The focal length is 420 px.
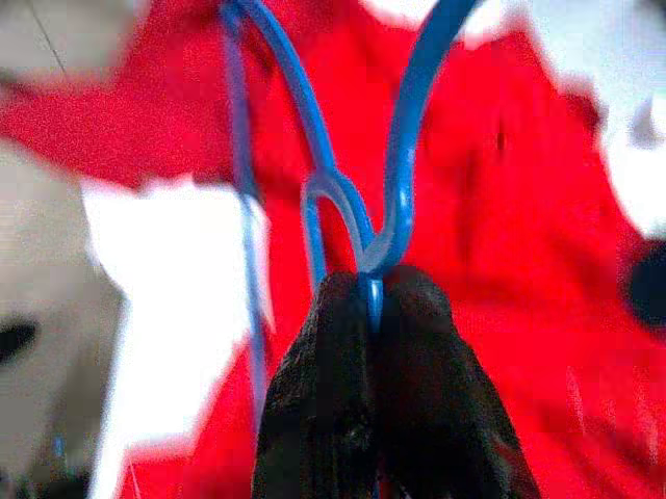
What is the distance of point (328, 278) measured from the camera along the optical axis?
0.086 meters

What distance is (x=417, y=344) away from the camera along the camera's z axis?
68 millimetres

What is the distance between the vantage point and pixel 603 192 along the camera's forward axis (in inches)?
9.88

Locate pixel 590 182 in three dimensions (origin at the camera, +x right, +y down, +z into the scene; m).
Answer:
(0.155, -0.039, 0.251)

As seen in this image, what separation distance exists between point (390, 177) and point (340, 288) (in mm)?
24

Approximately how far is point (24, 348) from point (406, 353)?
3.190ft

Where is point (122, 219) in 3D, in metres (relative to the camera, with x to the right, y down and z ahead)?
(-0.092, -0.012, 0.184)

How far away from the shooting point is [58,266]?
85.8cm

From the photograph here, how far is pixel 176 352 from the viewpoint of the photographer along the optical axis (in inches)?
6.62

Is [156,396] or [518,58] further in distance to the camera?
[518,58]

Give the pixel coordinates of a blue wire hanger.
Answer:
[312, 125]

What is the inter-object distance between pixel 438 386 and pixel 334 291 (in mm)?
28

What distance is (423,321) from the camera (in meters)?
0.071

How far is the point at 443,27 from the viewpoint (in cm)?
5.9

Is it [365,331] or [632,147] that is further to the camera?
[632,147]

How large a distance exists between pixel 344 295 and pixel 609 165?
259 millimetres

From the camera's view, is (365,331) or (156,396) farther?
(156,396)

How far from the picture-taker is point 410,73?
2.55 inches
